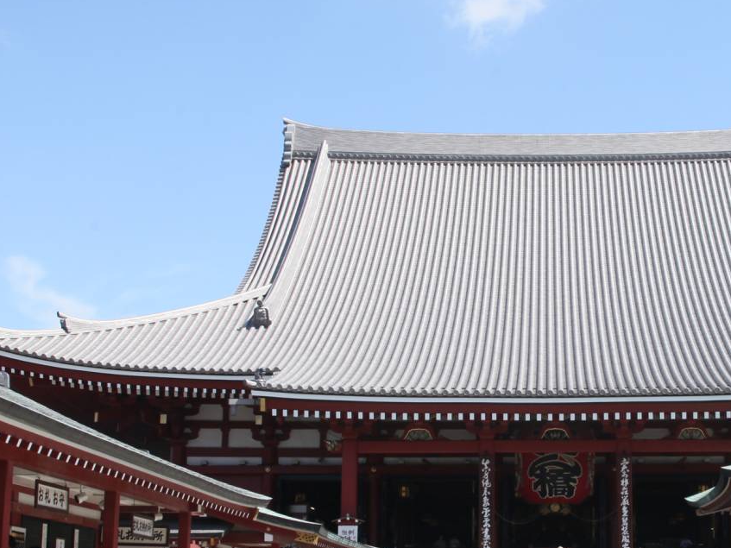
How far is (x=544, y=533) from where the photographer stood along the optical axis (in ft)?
118

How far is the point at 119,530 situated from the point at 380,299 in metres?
19.6

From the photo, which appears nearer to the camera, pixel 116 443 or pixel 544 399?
pixel 116 443

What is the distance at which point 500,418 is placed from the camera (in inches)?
1245

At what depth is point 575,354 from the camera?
114 ft

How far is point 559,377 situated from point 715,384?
404cm

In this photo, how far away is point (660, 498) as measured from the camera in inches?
1424

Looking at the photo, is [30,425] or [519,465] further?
[519,465]

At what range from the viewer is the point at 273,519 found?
22.4 meters

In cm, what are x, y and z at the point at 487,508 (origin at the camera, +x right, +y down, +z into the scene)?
(299, 582, 3189)

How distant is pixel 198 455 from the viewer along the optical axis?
3409 centimetres

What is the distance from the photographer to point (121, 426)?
3348 centimetres

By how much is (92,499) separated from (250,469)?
47.3 feet

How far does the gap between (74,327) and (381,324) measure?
842 cm

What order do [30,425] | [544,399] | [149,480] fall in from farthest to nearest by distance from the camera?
[544,399]
[149,480]
[30,425]

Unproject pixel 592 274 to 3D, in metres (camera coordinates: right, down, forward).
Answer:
(6.95, 0.01, 39.48)

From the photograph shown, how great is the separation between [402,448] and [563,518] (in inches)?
239

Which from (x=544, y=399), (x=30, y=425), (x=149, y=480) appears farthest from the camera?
(x=544, y=399)

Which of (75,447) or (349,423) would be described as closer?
(75,447)

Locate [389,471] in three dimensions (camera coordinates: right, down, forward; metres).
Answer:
(0.66, 5.45, 35.85)

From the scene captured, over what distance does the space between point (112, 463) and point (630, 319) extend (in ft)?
78.5

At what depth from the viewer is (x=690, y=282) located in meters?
38.6

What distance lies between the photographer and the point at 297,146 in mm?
46211
